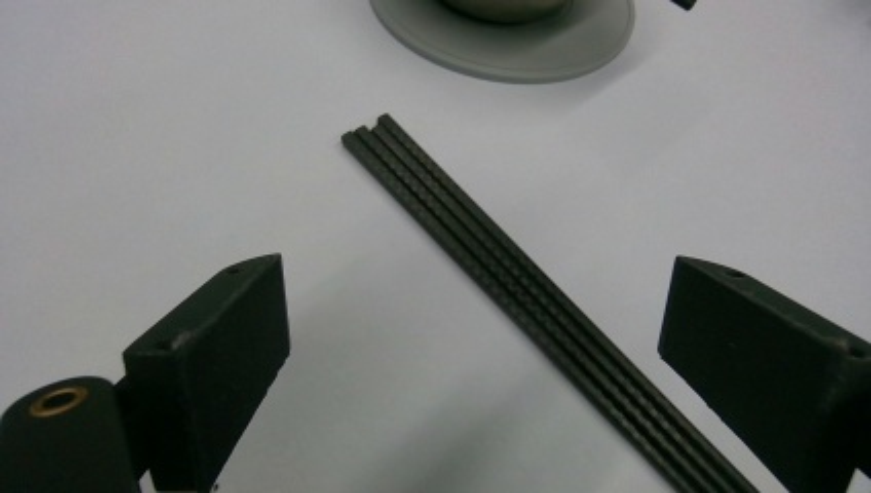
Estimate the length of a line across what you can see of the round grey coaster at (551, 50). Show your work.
Actual span ≈ 12.6 cm
Opposite edges: (403, 41), (627, 41)
Apparent span = 627 - 403 = 224 px
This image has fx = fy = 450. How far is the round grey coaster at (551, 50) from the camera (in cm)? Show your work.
Depth = focal length × actual span / apparent span = 450 × 12.6 / 224 = 25.3 cm
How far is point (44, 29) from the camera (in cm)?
22.1
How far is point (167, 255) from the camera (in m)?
0.17
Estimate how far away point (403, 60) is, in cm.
23.2
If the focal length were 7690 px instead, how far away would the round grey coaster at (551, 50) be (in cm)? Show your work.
Depth = focal length × actual span / apparent span = 7690 × 12.6 / 224 = 432.6 cm
